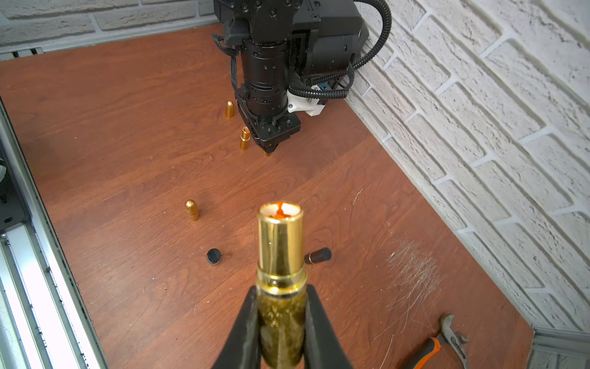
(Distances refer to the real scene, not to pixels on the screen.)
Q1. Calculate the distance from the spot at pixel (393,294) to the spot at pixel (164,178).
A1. Approximately 0.517 m.

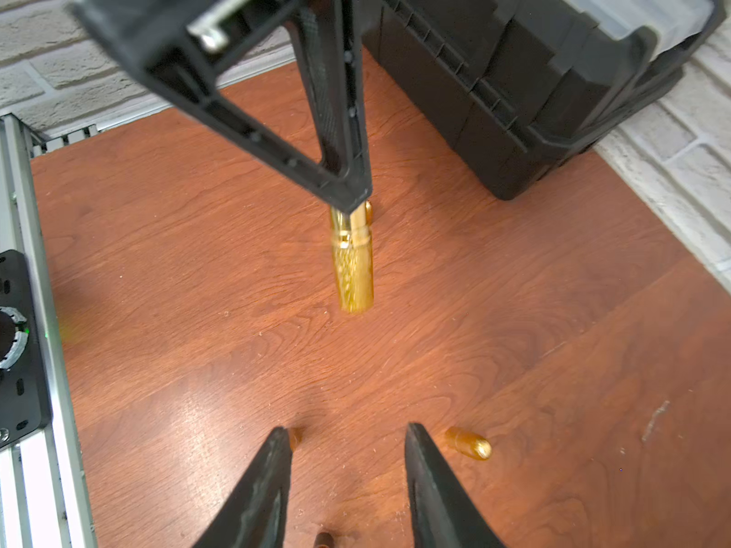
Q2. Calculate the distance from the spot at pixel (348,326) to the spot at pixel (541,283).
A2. Approximately 0.235 m.

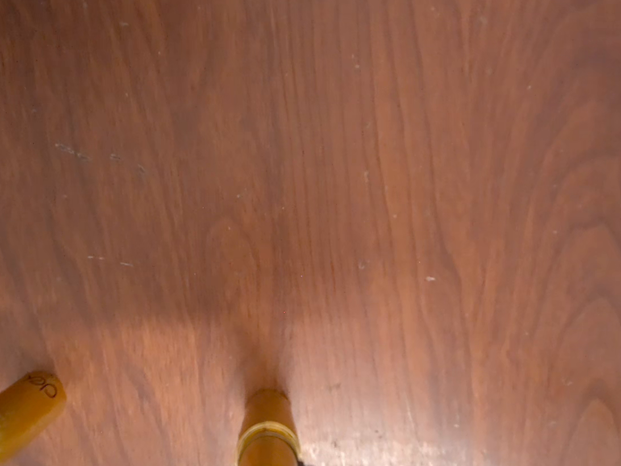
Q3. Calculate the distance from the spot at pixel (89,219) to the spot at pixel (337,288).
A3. Approximately 0.095 m.

